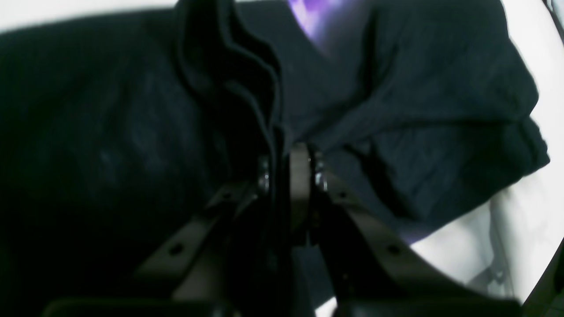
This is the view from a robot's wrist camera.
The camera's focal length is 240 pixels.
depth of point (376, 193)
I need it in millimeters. I'd estimate 175 mm.
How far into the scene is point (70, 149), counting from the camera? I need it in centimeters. Point (70, 149) sits about 10.9 cm away.
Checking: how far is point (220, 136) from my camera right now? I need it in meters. 0.131 m from the camera.
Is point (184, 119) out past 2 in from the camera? yes
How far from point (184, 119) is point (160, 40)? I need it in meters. Best guess: 0.042 m.
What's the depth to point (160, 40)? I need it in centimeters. 12.4 cm, roughly.
